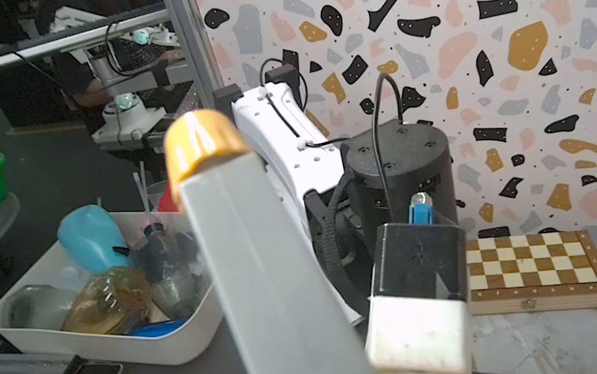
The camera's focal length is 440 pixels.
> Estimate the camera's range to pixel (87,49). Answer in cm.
Approximately 80.7 centimeters.
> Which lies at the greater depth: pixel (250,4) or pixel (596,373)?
Pixel (250,4).
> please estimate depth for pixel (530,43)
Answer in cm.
Approximately 58.3 centimeters.
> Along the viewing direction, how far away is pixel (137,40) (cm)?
Approximately 81.3 centimeters.
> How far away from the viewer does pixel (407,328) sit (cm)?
Approximately 14.2 centimeters.
